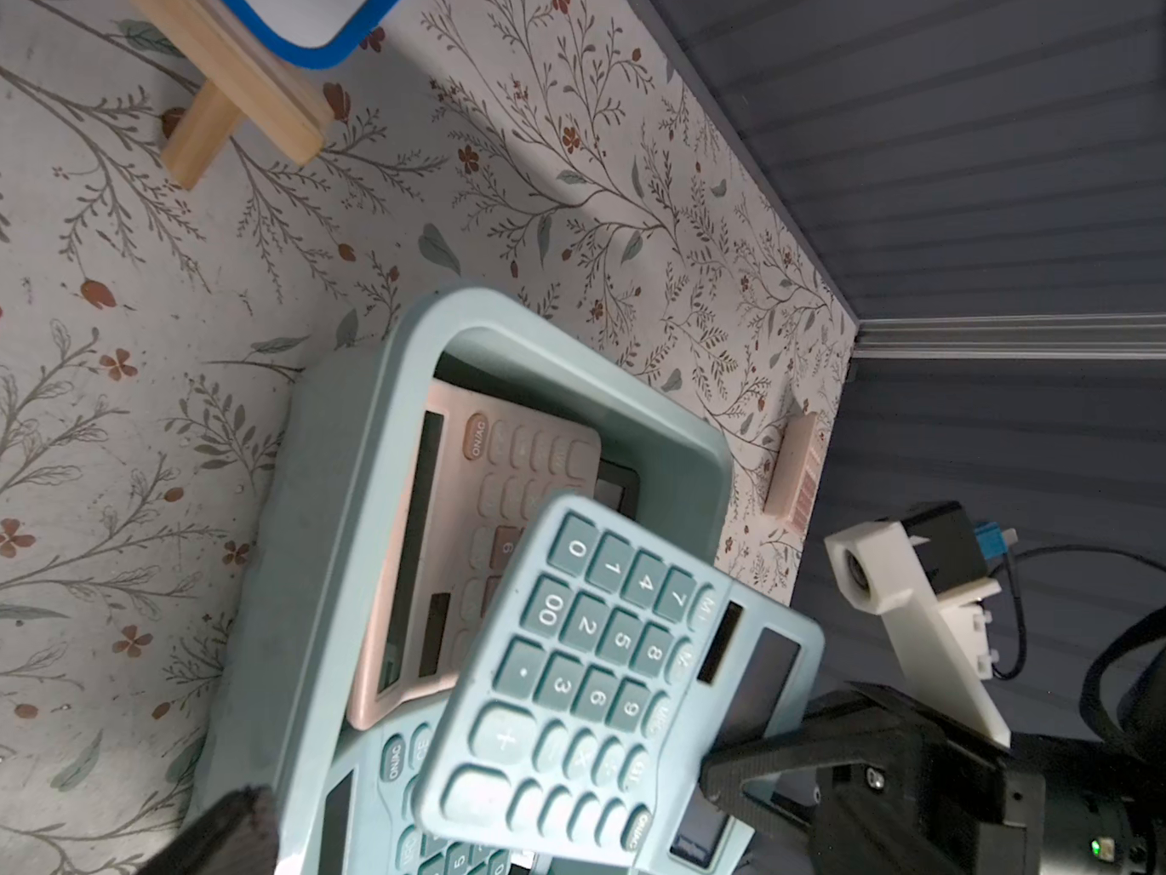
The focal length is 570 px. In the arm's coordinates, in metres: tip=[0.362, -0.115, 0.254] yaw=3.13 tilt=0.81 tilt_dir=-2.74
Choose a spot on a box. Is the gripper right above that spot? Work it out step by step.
Box: pixel (329, 551)
Going straight down, the gripper lands at: (177, 544)
Offset right in the image: about 0.012 m
Offset up in the image: about 0.020 m
Image right, in the arm's axes = (cos(yaw), sin(yaw)) = (cos(3.13), sin(3.13)) = (-1.000, 0.012)
Image up, in the arm's axes = (-sin(yaw), cos(yaw)) = (-0.012, -1.000)
Move = offset right * image right + offset up * image up = 0.012 * (-1.000, 0.012) + 0.020 * (-0.012, -1.000) = (-0.012, -0.020) m
New position = tip + move = (0.362, -0.115) + (-0.012, -0.020) = (0.350, -0.135) m
Distance to move = sqrt((-0.012)^2 + (-0.020)^2) = 0.023 m
Lined up (within 0.02 m)? 0.023 >= 0.02, so no
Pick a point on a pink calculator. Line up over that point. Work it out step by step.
Pink calculator: pixel (481, 514)
Going straight down, the gripper lands at: (177, 544)
Offset right in the image: about 0.087 m
Offset up in the image: about 0.017 m
Image right, in the arm's axes = (cos(yaw), sin(yaw)) = (cos(3.13), sin(3.13)) = (-1.000, 0.012)
Image up, in the arm's axes = (-sin(yaw), cos(yaw)) = (-0.012, -1.000)
Move = offset right * image right + offset up * image up = 0.087 * (-1.000, 0.012) + 0.017 * (-0.012, -1.000) = (-0.087, -0.016) m
New position = tip + move = (0.362, -0.115) + (-0.087, -0.016) = (0.275, -0.131) m
Distance to move = sqrt((-0.087)^2 + (-0.016)^2) = 0.088 m
Lined up before the move (within 0.02 m)? 0.088 >= 0.02, so no
